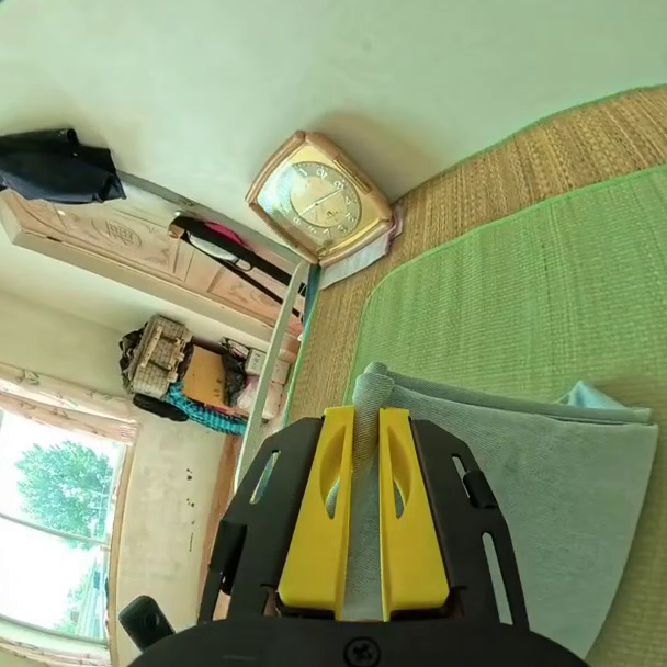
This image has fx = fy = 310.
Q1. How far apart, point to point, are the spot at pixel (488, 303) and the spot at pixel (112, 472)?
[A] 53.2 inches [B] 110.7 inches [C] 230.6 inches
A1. [B]

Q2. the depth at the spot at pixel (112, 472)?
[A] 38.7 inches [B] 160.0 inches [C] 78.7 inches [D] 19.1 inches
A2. [C]

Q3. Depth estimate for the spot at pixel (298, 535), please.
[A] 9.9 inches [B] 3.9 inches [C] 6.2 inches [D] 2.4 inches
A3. [D]

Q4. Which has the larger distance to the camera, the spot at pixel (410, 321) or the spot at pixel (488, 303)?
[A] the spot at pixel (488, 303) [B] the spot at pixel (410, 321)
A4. [B]

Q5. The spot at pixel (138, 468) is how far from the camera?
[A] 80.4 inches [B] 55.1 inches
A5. [A]

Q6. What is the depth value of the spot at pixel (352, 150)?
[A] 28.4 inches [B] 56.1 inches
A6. [A]

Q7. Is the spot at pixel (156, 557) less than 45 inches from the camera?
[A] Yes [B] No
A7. [B]

